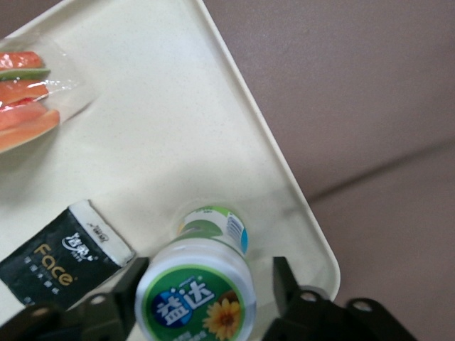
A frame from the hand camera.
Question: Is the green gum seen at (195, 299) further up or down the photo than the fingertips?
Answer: down

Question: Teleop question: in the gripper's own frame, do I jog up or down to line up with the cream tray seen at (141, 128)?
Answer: up

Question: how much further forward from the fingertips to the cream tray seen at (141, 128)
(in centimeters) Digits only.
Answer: 4.7

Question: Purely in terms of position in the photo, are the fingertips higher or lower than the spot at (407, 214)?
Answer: lower

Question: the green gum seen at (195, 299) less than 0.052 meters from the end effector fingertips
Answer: yes

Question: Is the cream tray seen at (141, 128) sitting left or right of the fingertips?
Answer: left

